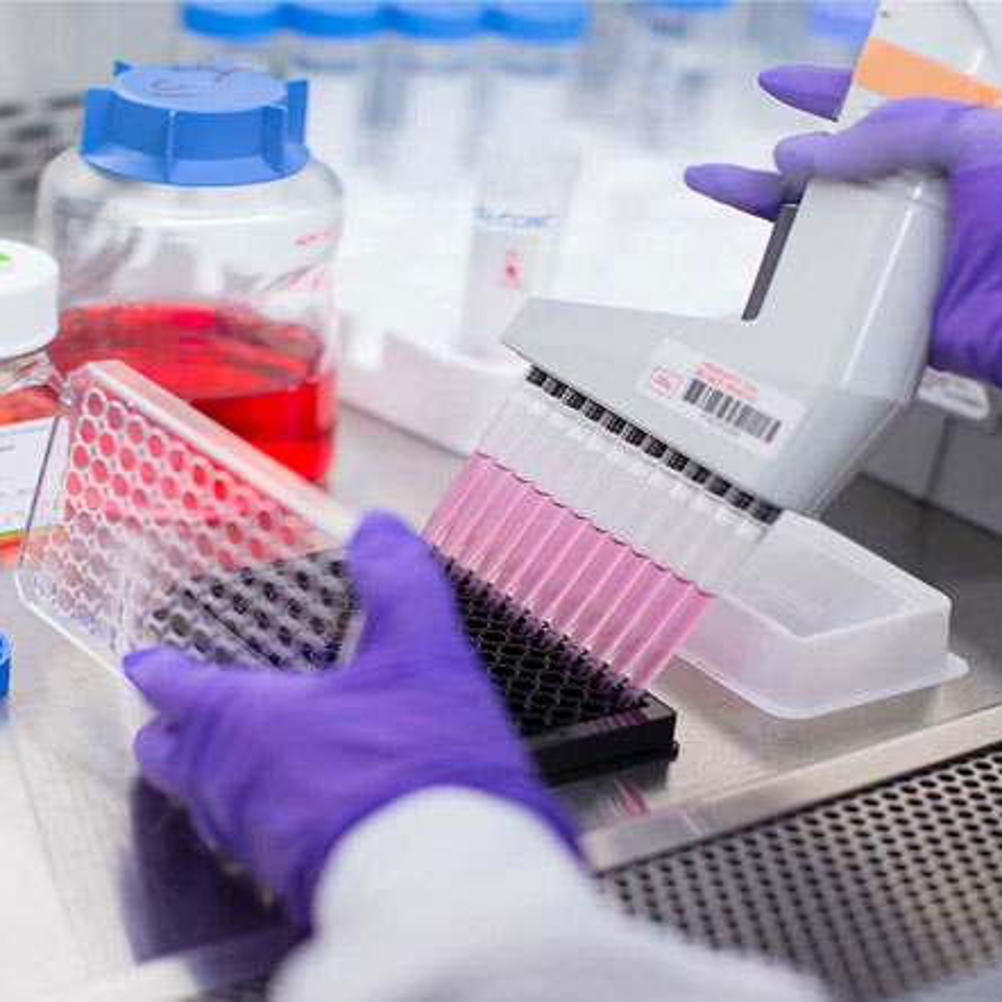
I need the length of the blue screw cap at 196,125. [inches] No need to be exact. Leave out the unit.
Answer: 3
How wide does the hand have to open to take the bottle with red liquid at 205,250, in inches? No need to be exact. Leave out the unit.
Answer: 4
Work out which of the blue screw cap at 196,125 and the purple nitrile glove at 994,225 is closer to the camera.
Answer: purple nitrile glove
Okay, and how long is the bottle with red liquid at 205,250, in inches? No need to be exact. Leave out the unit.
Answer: 6
